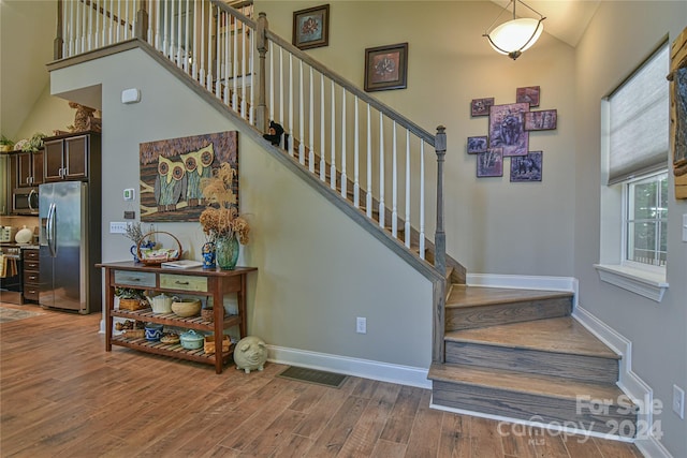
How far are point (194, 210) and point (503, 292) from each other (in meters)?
2.92

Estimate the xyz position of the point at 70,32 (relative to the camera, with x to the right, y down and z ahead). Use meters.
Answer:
(-3.18, -2.29, 3.92)

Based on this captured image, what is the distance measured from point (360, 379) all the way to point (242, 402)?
33.9 inches

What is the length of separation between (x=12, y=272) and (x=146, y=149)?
147 inches

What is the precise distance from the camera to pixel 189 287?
9.09 ft

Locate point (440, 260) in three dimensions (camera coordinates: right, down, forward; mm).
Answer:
(692, 222, 2398)

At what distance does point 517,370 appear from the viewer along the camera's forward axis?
7.32 ft

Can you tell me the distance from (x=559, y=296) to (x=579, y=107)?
168cm

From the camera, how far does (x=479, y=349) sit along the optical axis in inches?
91.4

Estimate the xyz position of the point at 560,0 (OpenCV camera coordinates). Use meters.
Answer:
(1.70, -1.79, 2.63)

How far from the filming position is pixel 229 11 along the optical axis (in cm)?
309

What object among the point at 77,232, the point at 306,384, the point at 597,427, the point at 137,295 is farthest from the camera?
the point at 77,232

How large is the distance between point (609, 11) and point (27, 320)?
656 cm

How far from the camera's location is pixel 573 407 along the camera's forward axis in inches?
76.2

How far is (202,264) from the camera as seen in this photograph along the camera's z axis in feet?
9.82

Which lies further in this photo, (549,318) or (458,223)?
(458,223)

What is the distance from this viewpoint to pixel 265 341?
290 cm

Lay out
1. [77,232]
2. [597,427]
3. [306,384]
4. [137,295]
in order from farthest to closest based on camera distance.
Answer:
[77,232]
[137,295]
[306,384]
[597,427]

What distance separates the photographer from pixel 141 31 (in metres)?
3.44

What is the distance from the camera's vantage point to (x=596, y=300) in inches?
98.3

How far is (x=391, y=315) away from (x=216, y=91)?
260 centimetres

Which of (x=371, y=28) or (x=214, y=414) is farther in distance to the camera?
(x=371, y=28)

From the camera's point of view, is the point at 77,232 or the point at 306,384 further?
the point at 77,232
